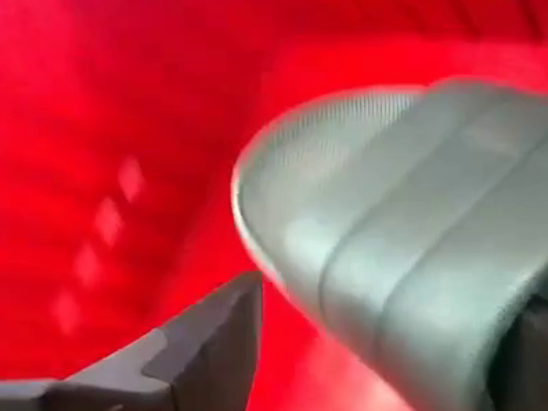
In the tool frame, the bin located at (82,79)'s up/down displacement from the approach line is four centimetres up.
The left/right displacement of the bin located at (82,79) relative to the tool tip is fifteen centimetres left.
Along where the gripper points, the separation between its tips and the bin located at (82,79) is seventeen centimetres.
